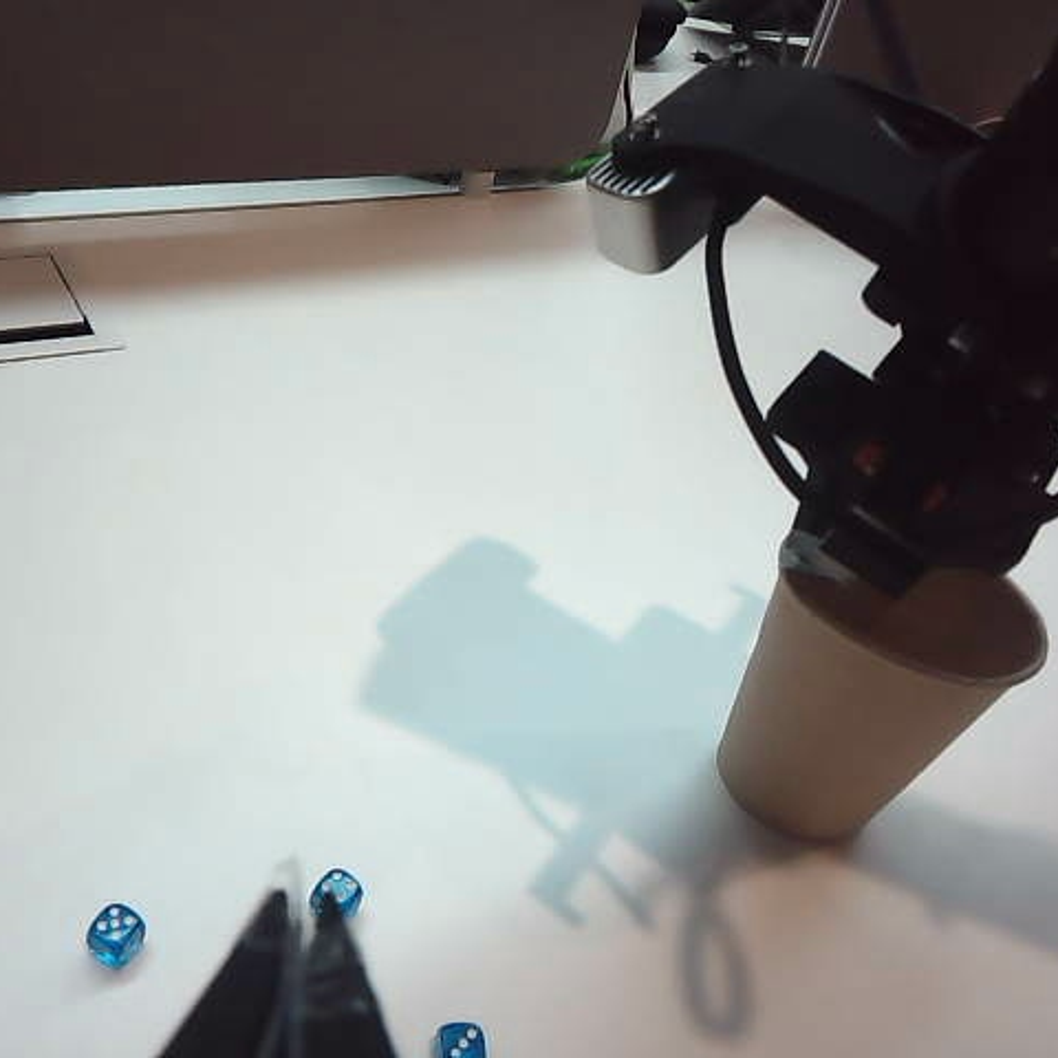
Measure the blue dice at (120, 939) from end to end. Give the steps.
Actual span ≈ 1.6 cm
Endpoints: (96, 915), (137, 956)
Span in pixels = sqrt((137 - 96)^2 + (956 - 915)^2) = 58 px
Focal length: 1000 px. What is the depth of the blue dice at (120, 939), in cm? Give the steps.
Distance = focal length * actual span / span in pixels = 1000 * 1.6 / 58 = 27.6 cm
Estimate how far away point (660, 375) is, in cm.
57.4
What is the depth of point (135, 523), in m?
0.41
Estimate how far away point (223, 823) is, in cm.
31.1
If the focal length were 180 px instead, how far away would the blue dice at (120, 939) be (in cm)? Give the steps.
Distance = focal length * actual span / span in pixels = 180 * 1.6 / 58 = 5.0 cm
